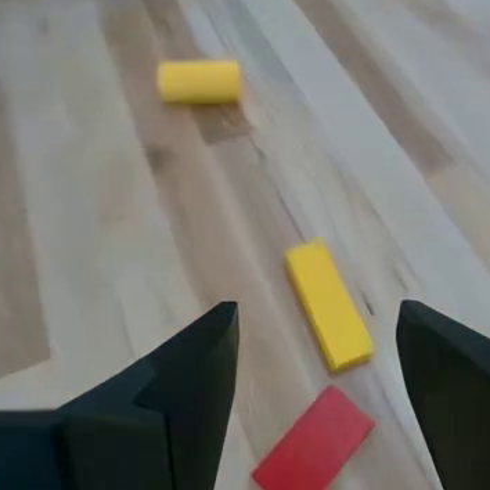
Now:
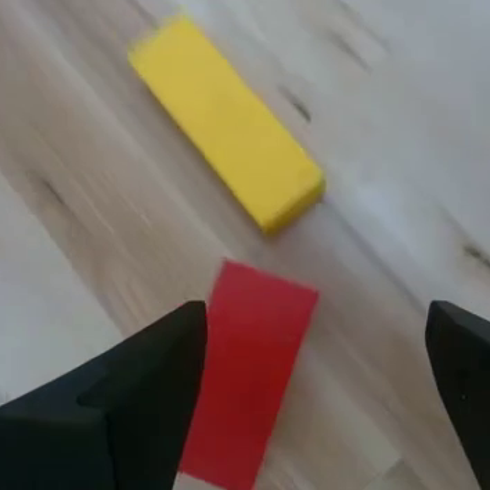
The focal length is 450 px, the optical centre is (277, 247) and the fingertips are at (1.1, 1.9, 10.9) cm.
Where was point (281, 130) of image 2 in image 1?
[359, 318]
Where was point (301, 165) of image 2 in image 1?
[364, 340]
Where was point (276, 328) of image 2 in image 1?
[337, 431]
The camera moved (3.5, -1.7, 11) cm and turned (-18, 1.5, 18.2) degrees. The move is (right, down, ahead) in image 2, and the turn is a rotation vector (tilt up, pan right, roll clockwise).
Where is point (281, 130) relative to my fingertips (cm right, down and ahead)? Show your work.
Match in image 1: (359, 318)
Lens distortion: small
Corrected for the turn = (359, 318) rotated by (18, -1.5, -18.2) degrees = (343, 150)
Disparity in x = 343 - 281 = 62 px
Pixels from centre = 343 - 277 = 66 px
Depth = (focal length × move right - pixels from centre × move ahead) / disparity = (450 × 3.5 - 66 × 11) / 62 = (1575 - 726) / 62 = 849 / 62 = 13.7 cm
Right of the camera = (x - centre x) × depth / focal length = (281 - 277) × 13.7 / 450 = 0.1 cm
Down from the camera = (y - centre y) × depth / focal length = (130 - 247) × 13.7 / 450 = -3.6 cm
From the fingertips = (right, down, depth) - fingertips = (0.1, -3.6, 13.7) - (1.1, 1.9, 10.9) = (-1.0, -5.5, 2.8) cm
Between the fingers? no
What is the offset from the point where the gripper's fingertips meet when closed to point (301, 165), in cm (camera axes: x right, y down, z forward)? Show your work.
Match in image 1: (364, 340)
Lens distortion: small
Corrected for the turn = (364, 340) rotated by (18, -1.5, -18.2) degrees = (354, 170)
Disparity in x = 354 - 301 = 53 px
Pixels from centre = 354 - 277 = 77 px
Depth = (focal length × move right - pixels from centre × move ahead) / disparity = (450 × 3.5 - 77 × 11) / 53 = (1575 - 847) / 53 = 728 / 53 = 13.7 cm
Right of the camera = (x - centre x) × depth / focal length = (301 - 277) × 13.7 / 450 = 0.7 cm
Down from the camera = (y - centre y) × depth / focal length = (165 - 247) × 13.7 / 450 = -2.5 cm
From the fingertips = (right, down, depth) - fingertips = (0.7, -2.5, 13.7) - (1.1, 1.9, 10.9) = (-0.4, -4.4, 2.8) cm
Between the fingers? no
